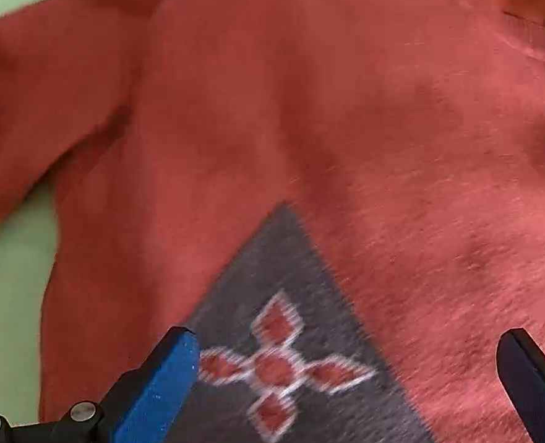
Operator: Find the depth of point (x=514, y=364). A rough figure will do. Tell me briefly.
Robot: In camera coordinates, point (x=514, y=364) has a depth of 8 centimeters.
Operator: Find the depth of point (x=119, y=210). A rough figure will do. Tell me briefly.
Robot: In camera coordinates, point (x=119, y=210) has a depth of 15 centimeters.
Operator: Find the depth of point (x=232, y=374). A rough figure will do. Tell me briefly.
Robot: In camera coordinates, point (x=232, y=374) has a depth of 14 centimeters.
Operator: Find the depth of point (x=145, y=302). A rough figure will do. Tell me briefly.
Robot: In camera coordinates, point (x=145, y=302) has a depth of 14 centimeters.
Operator: Find the depth of point (x=312, y=8). A rough figure will do. Tell me briefly.
Robot: In camera coordinates, point (x=312, y=8) has a depth of 18 centimeters.
